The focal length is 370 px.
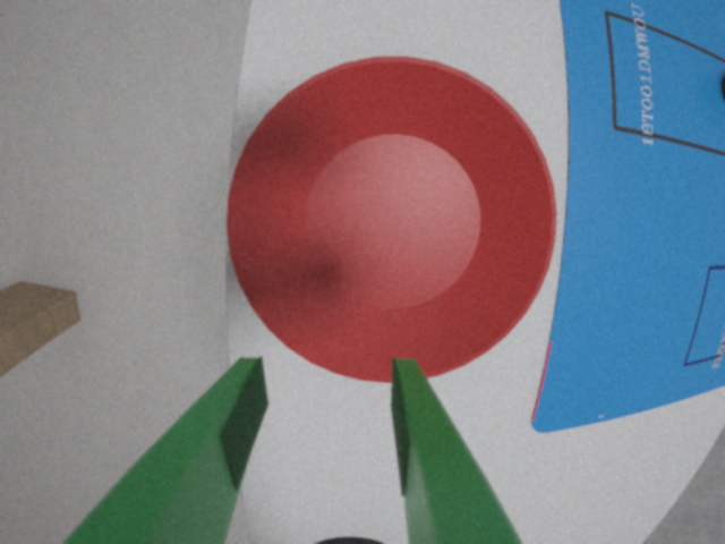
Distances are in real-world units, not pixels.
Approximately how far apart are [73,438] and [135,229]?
41.95 inches

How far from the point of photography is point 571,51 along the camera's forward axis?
16.7cm

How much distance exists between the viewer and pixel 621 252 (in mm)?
202

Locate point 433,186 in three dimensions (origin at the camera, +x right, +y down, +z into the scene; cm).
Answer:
(3.7, -4.5, 18.9)

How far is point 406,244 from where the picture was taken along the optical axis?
0.651 ft

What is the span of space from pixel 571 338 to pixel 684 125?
17.4 cm

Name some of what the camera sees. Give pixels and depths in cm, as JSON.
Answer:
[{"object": "plate", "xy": [391, 218], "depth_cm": 19.4}]

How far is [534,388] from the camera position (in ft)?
0.759

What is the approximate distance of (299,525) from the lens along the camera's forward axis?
0.273 metres

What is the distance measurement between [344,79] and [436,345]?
0.479 ft

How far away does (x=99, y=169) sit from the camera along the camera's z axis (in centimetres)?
85.6

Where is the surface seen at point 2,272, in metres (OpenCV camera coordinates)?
(-1.360, 0.002, 0.942)

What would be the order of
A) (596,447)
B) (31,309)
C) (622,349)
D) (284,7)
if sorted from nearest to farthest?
(284,7)
(622,349)
(596,447)
(31,309)

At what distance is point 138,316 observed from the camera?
0.985 meters

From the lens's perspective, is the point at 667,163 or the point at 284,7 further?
the point at 667,163

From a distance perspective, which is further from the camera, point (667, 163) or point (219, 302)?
point (219, 302)

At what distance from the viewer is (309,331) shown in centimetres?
19.7

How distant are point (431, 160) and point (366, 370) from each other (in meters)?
0.117
